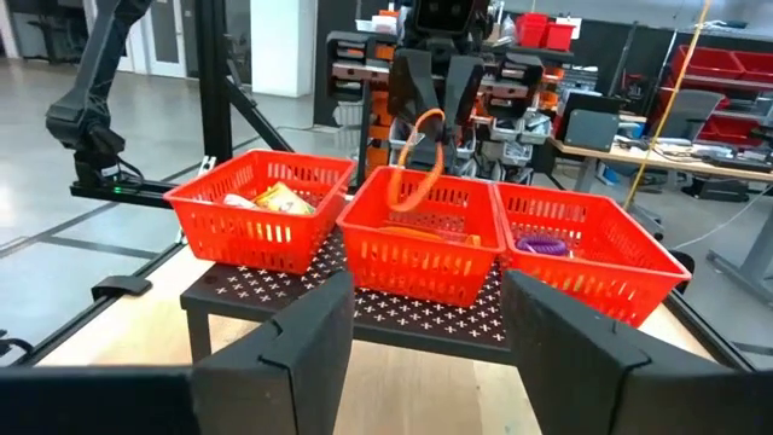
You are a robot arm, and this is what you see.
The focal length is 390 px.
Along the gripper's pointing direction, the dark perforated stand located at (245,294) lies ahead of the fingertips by 5.5in.
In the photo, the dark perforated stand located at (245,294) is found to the left of the gripper.
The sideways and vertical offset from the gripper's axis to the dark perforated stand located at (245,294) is 4.4in to the left and 3.5in down.
